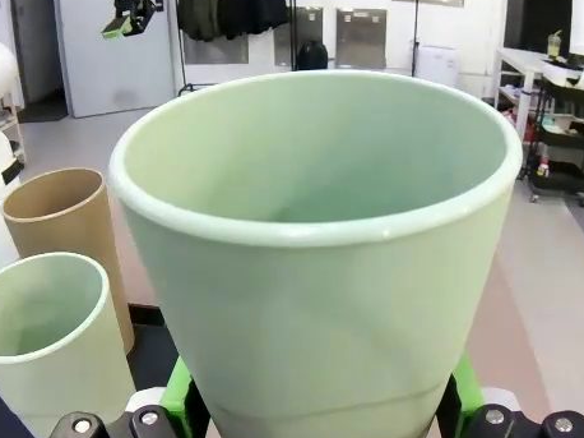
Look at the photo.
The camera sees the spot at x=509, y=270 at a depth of 186.2cm.
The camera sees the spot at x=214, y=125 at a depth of 11.4cm.
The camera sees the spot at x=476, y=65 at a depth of 359.6cm.
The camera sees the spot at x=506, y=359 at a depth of 36.6cm.
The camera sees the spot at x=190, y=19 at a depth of 350.7cm.
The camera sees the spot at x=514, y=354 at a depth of 37.0cm.
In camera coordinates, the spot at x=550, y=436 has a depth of 8.5cm.
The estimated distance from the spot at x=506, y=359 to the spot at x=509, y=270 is 168.1cm.
